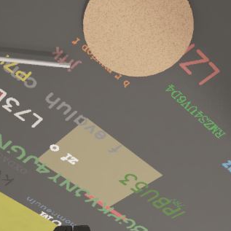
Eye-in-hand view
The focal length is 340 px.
[request] is the camera less than 60 cm away from the coaster near (138,24)
Return a boolean.
[reply] True
[request] Tell me the distance from the viewpoint to point (190,156). Report lengths in centimeters. Use a full sentence.
[reply] The estimated depth of point (190,156) from the camera is 39.4 cm.
[request] distance from camera to point (209,172)? Report lengths in centimeters. Use a full sentence.
[reply] From the lens, point (209,172) is about 40.7 cm away.
[request] Point (96,226) or point (119,143), farther from camera? Use a full sentence.
[reply] Of point (96,226) and point (119,143), the one farther from the camera is point (96,226).
[request] Is point (181,9) less than 20 cm from the camera? Return a boolean.
[reply] False
[request] What's the distance to point (222,55) from the camera position? Report lengths in centimeters. Use a full sentence.
[reply] From the lens, point (222,55) is about 31.0 cm away.
[request] How far back from the lens is point (215,32)? Report lengths in centimeters. Use a full sentence.
[reply] The distance from the camera to point (215,32) is 29.7 cm.
